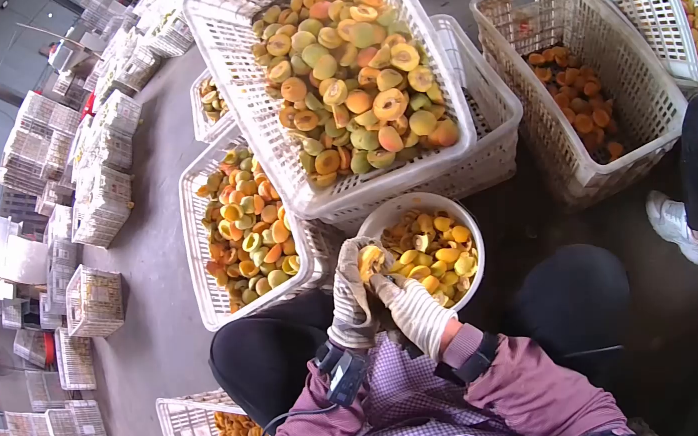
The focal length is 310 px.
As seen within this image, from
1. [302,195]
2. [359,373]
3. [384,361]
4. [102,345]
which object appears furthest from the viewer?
[102,345]

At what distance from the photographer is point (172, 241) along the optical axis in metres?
1.280

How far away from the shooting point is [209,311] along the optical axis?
702 mm

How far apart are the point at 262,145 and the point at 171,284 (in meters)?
1.043

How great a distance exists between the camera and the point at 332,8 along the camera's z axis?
537 mm

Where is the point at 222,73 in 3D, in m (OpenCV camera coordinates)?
(-0.228, -0.263, 0.479)

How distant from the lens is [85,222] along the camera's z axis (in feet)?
4.982

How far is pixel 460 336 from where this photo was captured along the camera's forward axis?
0.303m

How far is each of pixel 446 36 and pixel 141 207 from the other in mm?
1776

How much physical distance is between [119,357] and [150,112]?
5.780 feet

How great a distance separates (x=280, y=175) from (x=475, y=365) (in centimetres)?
44.1

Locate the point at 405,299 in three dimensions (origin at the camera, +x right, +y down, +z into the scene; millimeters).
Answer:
(64, 92, 336)

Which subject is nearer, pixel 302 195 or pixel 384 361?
pixel 384 361

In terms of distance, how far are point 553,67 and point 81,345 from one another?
10.268ft

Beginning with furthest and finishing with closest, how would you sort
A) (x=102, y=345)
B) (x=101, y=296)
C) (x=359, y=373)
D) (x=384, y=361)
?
(x=102, y=345) → (x=101, y=296) → (x=384, y=361) → (x=359, y=373)

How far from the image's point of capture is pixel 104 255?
66.05 inches

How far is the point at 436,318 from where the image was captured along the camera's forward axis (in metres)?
0.321

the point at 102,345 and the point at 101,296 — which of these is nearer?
the point at 101,296

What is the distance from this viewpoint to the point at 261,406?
1.252 feet

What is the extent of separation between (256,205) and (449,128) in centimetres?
49.5

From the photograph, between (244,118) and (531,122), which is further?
(531,122)

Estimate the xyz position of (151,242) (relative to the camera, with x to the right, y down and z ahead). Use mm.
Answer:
(-1034, 125, 1366)

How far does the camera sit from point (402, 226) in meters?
0.654
